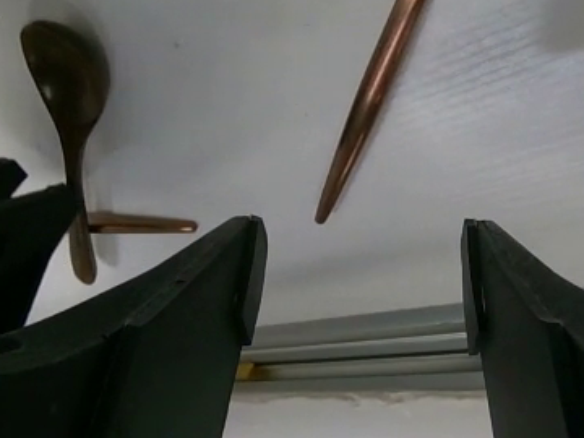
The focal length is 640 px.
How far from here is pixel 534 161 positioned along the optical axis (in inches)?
7.19

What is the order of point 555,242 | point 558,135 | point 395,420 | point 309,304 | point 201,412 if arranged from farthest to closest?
point 395,420
point 309,304
point 555,242
point 558,135
point 201,412

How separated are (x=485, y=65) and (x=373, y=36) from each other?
0.034m

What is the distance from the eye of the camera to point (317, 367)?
334 millimetres

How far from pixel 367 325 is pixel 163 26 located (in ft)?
0.495

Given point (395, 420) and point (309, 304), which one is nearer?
point (309, 304)

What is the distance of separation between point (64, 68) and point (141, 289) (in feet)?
0.512

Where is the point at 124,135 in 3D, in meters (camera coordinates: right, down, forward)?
(-0.067, -0.034, 0.267)

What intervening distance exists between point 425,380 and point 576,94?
0.167m

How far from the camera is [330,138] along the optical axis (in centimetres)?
21.5

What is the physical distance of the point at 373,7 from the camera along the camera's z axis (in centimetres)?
17.2

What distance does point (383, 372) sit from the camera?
306 mm

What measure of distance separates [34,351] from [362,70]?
134 millimetres

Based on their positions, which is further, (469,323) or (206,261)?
(469,323)

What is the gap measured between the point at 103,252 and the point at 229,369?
22.4 centimetres

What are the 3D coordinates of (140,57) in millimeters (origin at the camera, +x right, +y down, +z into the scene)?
(-53, -57, 230)

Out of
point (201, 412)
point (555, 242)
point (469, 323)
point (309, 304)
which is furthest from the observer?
point (309, 304)

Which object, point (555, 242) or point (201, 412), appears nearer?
point (201, 412)

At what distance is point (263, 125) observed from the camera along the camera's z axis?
225 millimetres

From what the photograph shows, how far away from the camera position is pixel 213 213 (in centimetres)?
27.7

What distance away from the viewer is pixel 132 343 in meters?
0.086

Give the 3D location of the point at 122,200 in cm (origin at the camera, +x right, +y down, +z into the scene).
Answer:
(-7.5, -0.9, 30.1)

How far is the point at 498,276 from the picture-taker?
0.360 feet
